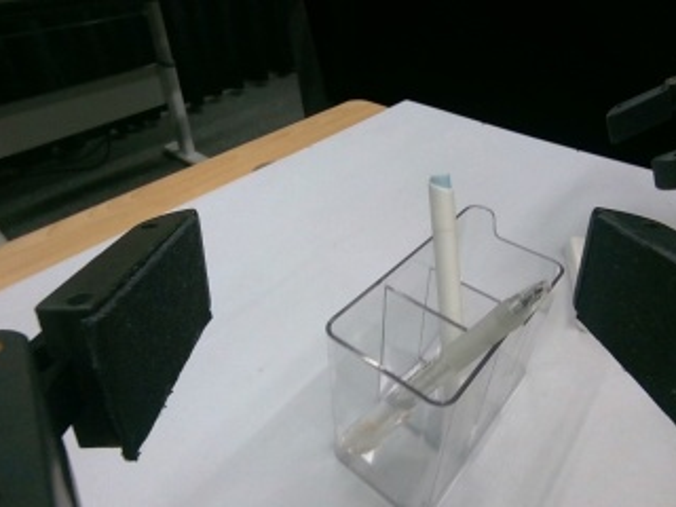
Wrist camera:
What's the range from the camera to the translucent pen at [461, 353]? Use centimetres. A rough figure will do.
19 centimetres
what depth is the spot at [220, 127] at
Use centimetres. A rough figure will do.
230 centimetres
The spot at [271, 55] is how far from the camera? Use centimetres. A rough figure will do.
280 centimetres
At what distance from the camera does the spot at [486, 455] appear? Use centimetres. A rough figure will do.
25 centimetres
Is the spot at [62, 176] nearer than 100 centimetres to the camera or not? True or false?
false
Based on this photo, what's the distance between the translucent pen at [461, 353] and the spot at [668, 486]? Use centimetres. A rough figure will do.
16 centimetres
